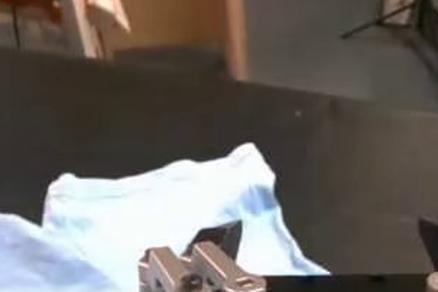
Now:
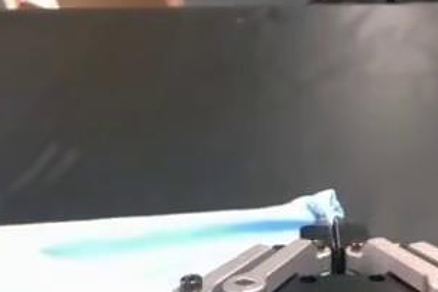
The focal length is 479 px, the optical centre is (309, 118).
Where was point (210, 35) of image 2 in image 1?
[264, 129]
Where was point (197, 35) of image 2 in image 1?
[250, 127]
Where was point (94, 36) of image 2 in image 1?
[144, 108]
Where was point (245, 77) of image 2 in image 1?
[294, 204]
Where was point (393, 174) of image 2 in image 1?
out of view
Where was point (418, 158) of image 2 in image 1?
out of view
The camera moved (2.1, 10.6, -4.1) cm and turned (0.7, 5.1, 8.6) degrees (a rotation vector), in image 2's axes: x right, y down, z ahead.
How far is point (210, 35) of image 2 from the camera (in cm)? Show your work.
Match in image 1: (264, 129)
Lens distortion: small
With the camera's turn undone = (264, 129) rotated by (-0.7, -5.1, -8.6) degrees = (223, 145)
Parallax in y = 145 - 35 = 110 px
Pixels from centre = 145 - 118 = 27 px
Depth = (focal length * move down - pixels from centre * move ahead) / parallax = (479 * 10.6 - 27 * (-4.1)) / 110 = (5077.4 - (-110.7)) / 110 = 5188.1 / 110 = 47.2 cm
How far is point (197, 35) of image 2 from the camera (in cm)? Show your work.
Match in image 1: (250, 127)
Lens distortion: small
With the camera's turn undone = (250, 127) rotated by (-0.7, -5.1, -8.6) degrees = (209, 145)
Parallax in y = 145 - 35 = 110 px
Pixels from centre = 145 - 118 = 27 px
Depth = (focal length * move down - pixels from centre * move ahead) / parallax = (479 * 10.6 - 27 * (-4.1)) / 110 = (5077.4 - (-110.7)) / 110 = 5188.1 / 110 = 47.2 cm
